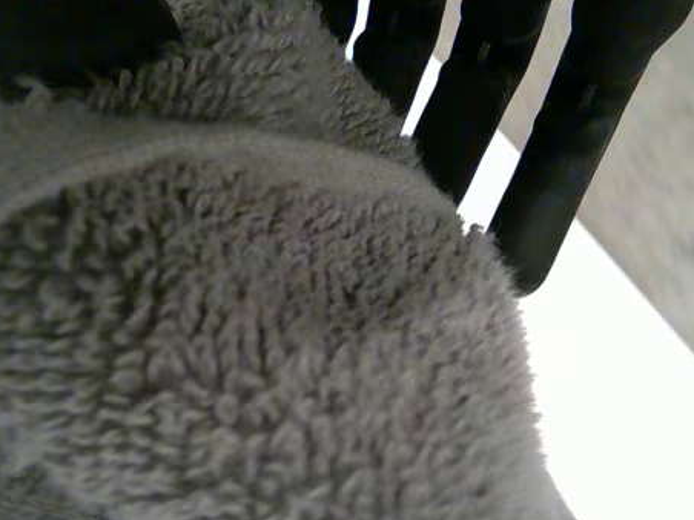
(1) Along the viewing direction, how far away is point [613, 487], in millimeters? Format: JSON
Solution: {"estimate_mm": 371}
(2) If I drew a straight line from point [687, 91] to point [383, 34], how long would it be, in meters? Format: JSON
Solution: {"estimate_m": 0.595}
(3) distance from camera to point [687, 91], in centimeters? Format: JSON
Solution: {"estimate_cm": 61.3}
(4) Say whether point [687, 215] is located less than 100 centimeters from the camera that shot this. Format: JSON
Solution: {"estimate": true}
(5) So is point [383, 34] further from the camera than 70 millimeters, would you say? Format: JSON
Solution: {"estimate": true}
